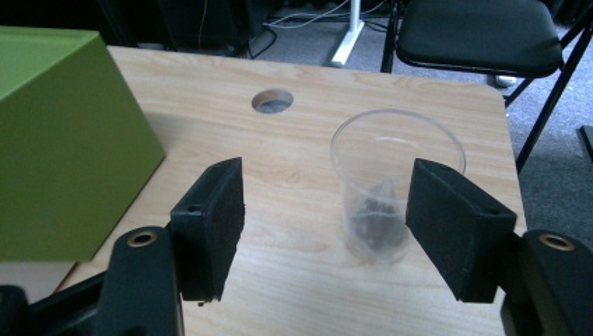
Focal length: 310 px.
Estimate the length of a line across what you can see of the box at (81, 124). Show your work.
Real size ≈ 17.0 cm
Edges: (81, 31), (81, 259)
Size in the image = 259 - 31 = 228 px
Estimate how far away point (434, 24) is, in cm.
81.5
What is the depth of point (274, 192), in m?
0.269
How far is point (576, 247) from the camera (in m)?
0.061
